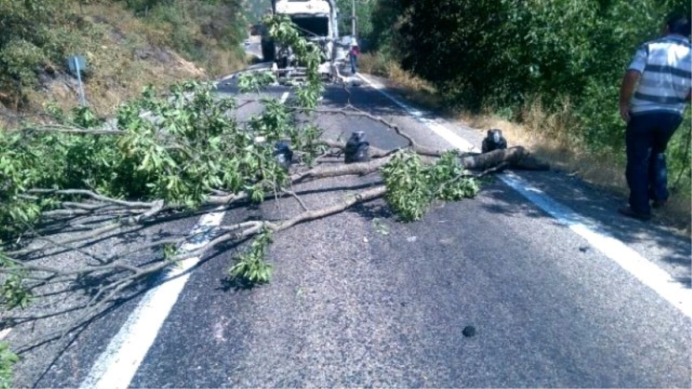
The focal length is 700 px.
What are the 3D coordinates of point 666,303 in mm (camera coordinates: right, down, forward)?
(2180, 744, 4727)

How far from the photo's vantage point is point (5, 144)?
5.59 metres

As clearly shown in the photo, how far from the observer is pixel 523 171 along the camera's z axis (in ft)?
29.0

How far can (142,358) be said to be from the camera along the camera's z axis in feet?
13.8

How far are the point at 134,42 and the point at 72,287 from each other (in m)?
23.7

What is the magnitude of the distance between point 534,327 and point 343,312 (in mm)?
1247

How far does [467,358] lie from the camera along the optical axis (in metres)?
4.07

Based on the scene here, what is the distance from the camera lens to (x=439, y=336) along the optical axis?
4348 millimetres

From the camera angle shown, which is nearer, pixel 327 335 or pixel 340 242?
pixel 327 335

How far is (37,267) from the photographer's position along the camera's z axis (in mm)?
4590

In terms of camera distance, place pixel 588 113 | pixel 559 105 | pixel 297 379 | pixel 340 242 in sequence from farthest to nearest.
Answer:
1. pixel 559 105
2. pixel 588 113
3. pixel 340 242
4. pixel 297 379

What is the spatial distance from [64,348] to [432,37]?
49.8ft

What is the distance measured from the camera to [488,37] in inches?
600

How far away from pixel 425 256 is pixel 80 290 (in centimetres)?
271

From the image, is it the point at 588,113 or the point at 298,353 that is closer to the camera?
the point at 298,353

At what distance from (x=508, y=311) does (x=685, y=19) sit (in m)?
3.61

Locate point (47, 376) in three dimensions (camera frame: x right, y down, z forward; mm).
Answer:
(-1732, 1058, 4039)

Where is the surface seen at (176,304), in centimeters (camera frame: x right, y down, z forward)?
(-121, 79, 496)

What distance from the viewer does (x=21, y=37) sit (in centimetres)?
1645

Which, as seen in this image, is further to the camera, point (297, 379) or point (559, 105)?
point (559, 105)

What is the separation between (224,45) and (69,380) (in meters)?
39.9

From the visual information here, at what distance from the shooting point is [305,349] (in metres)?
4.24

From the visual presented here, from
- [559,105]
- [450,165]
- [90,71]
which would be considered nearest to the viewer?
[450,165]
